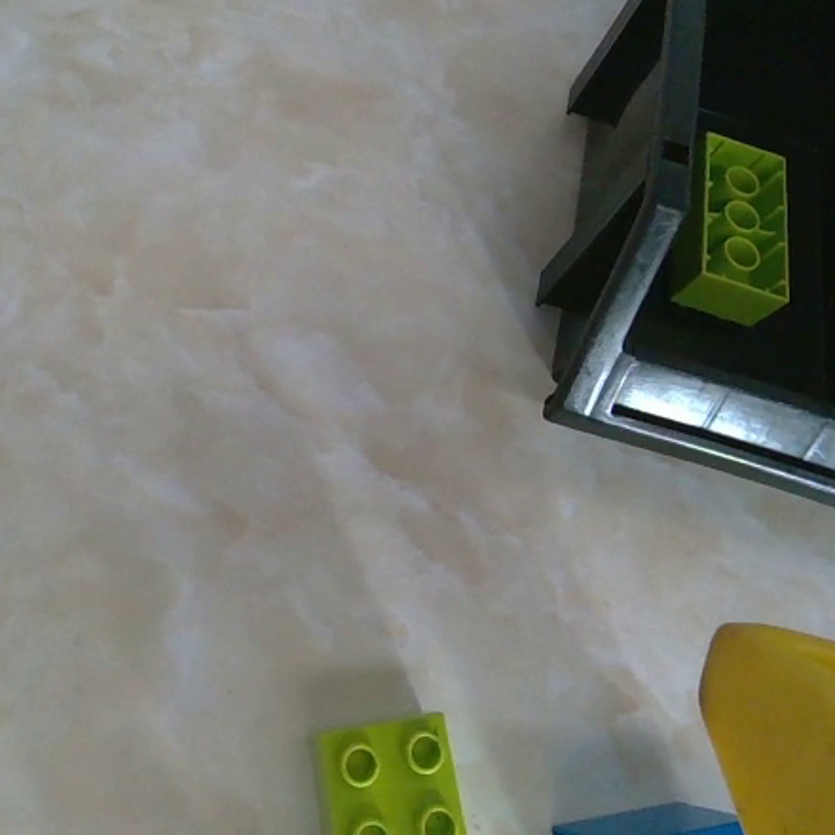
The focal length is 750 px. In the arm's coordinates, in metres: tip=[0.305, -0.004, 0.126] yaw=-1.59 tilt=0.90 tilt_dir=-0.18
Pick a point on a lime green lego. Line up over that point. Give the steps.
Lime green lego: at (391, 777)
Going straight down, the gripper lands at: (241, 693)
Error right in the image ~ 0.034 m
Error up in the image ~ -0.018 m
Image right, in the arm's axes = (cos(yaw), sin(yaw)) = (cos(-1.59), sin(-1.59)) = (-0.019, -1.000)
Image up, in the arm's axes = (-sin(yaw), cos(yaw)) = (1.000, -0.019)
Move = error right * image right + error up * image up = 0.034 * (-0.019, -1.000) + (-0.018) * (1.000, -0.019) = (-0.019, -0.034) m
Target = tip + move = (0.305, -0.004) + (-0.019, -0.034) = (0.286, -0.038) m
Length of the move = sqrt((-0.019)**2 + (-0.034)**2) = 0.039 m
Lined up already (within 0.02 m)? 0.039 >= 0.02, so no
